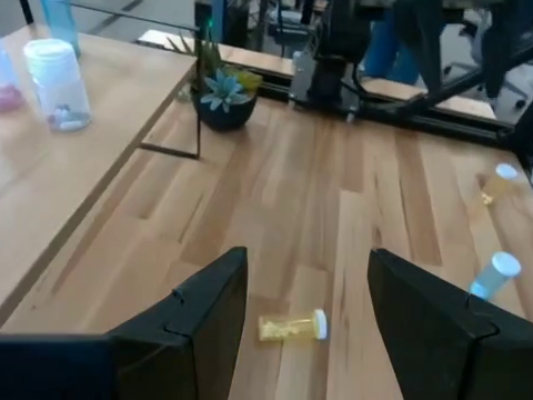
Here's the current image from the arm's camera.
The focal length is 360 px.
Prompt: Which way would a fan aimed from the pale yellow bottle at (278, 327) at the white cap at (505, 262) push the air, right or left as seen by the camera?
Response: right

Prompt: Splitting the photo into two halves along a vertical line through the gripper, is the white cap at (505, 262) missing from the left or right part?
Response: left

